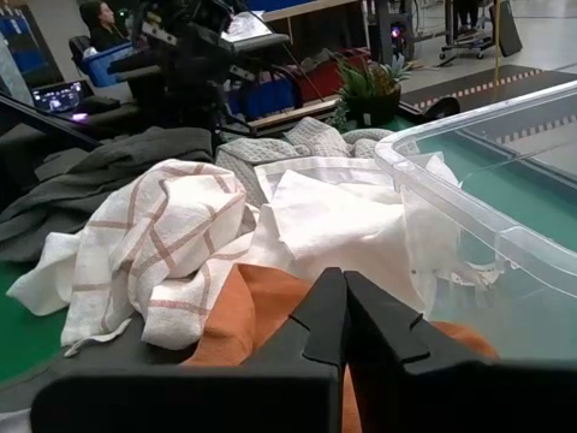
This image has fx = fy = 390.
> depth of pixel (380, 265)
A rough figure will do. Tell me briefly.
About 28 cm from the camera.
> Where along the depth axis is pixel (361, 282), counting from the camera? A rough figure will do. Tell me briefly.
Somewhere near 9 cm.
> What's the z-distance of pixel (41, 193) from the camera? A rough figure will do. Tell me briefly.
Its depth is about 55 cm.
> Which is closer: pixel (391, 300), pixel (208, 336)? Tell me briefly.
Pixel (391, 300).
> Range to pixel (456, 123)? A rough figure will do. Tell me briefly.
28 cm, roughly.
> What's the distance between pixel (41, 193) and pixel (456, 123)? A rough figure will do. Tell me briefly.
They're about 54 cm apart.
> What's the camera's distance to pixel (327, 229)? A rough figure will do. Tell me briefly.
It's 29 cm away.
